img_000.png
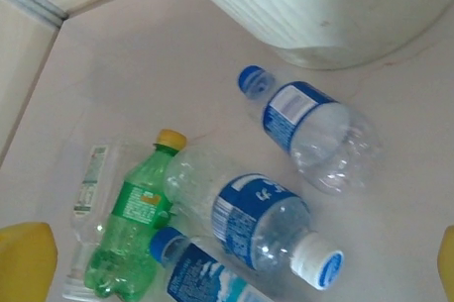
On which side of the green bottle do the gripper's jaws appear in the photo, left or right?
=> right
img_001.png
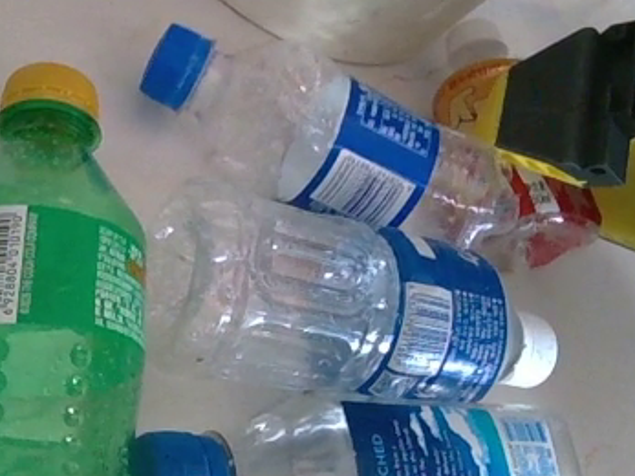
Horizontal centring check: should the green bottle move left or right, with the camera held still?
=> right
